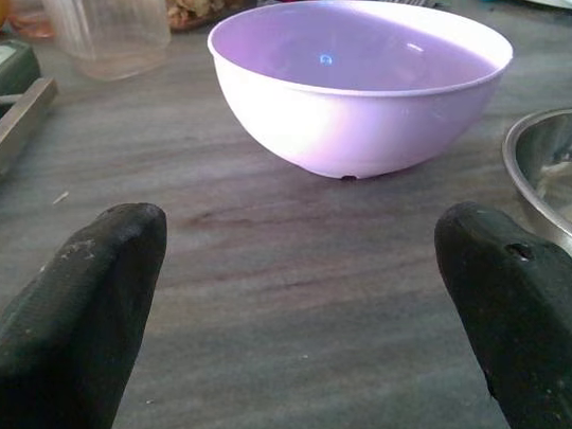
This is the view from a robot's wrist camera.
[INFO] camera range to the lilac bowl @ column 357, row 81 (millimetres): 252
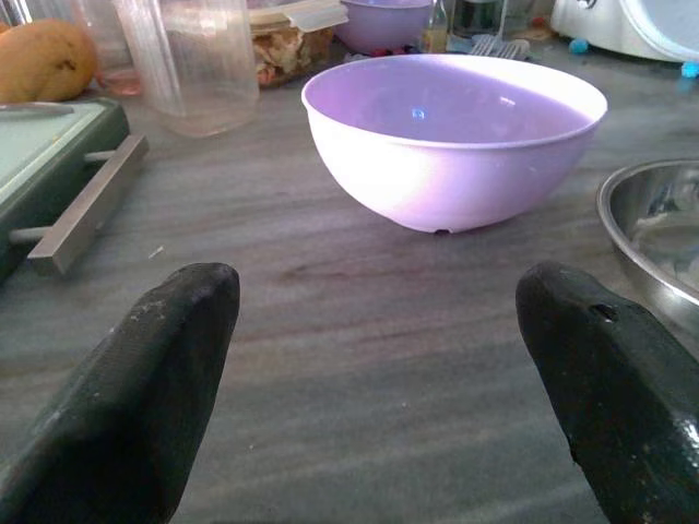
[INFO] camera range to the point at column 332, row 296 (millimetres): 174
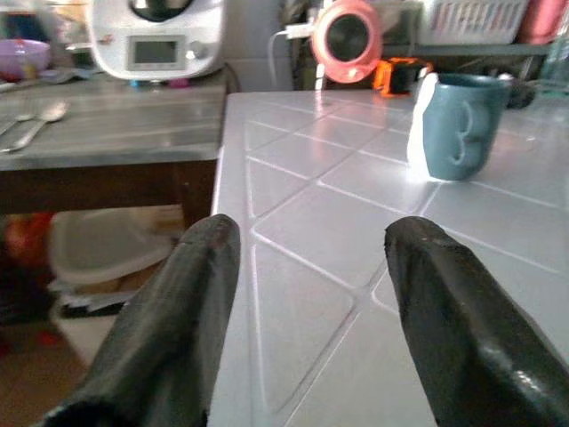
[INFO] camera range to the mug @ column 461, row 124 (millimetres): 312
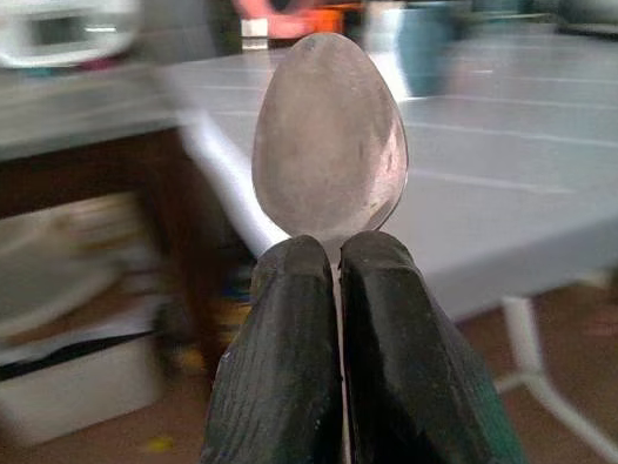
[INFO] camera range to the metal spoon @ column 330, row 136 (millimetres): 128
